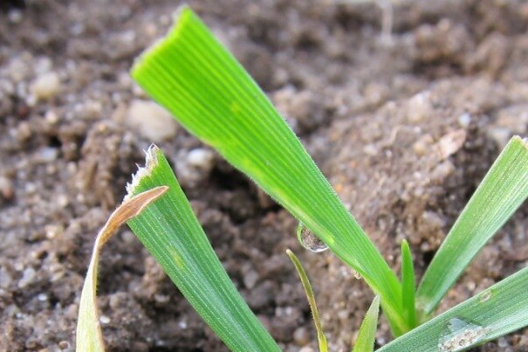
the green leaf blade at pixel x=257, y=142 width across (centimetres)	0.6
camera range to the light-colored stone at pixel x=151, y=120 (centimetres)	18.0
the green leaf blade at pixel x=257, y=142 maximum length (centimetres)	3.6
direct distance the light-colored stone at pixel x=151, y=120–the green leaf blade at pixel x=257, y=142 (centimetres)	5.8
